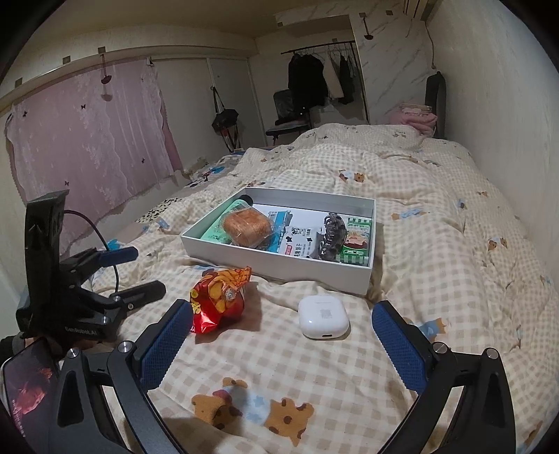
closest to lens, the point at (328, 234) or the point at (391, 407): the point at (391, 407)
closest to lens, the point at (236, 394) or the point at (256, 167): the point at (236, 394)
closest to lens, the point at (206, 313) or the point at (346, 417): the point at (346, 417)
viewer distance to the point at (392, 378): 12.7cm
3D distance between the point at (392, 378) and the point at (391, 407): 3.2cm
measured distance the point at (346, 417) to the point at (328, 234): 24.3cm
